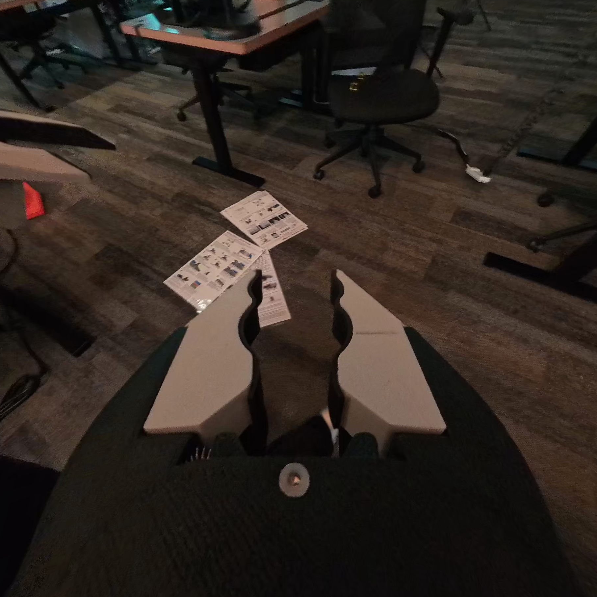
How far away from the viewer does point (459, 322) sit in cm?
110.0 cm
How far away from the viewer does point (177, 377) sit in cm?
7.5 cm
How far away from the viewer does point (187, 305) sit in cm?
119.5 cm
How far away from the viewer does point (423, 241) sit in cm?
135.0 cm
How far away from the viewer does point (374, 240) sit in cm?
136.8 cm
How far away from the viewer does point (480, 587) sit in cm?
3.9 cm
